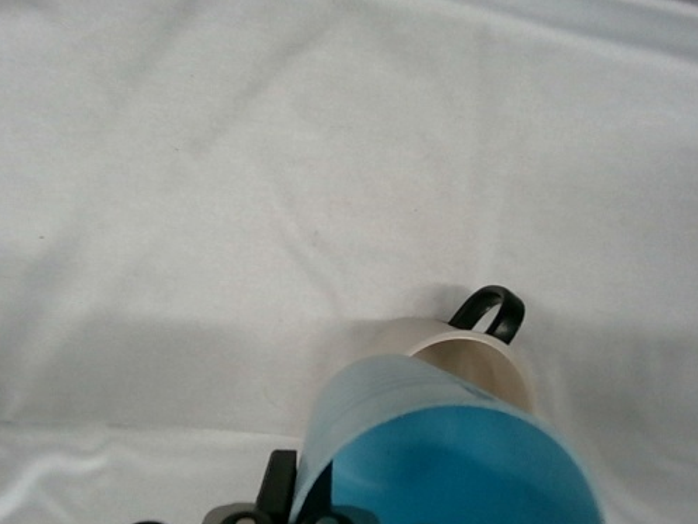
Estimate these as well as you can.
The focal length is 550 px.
[INFO] the spot at column 381, row 315 depth from viewpoint: 375 millimetres
[INFO] range the spot at column 349, row 4 to the spot at column 177, row 153: 148 millimetres
[INFO] larger camera distance the spot at column 72, row 138 or the spot at column 639, row 159: The spot at column 639, row 159
[INFO] straight-line distance the spot at column 381, row 315 to the spot at column 639, row 159: 217 millimetres
[INFO] the spot at column 642, row 242 z distance from camera: 400 millimetres
[INFO] the spot at column 349, row 4 observed depth: 364 millimetres
[INFO] the spot at column 177, row 153 observed depth: 352 millimetres
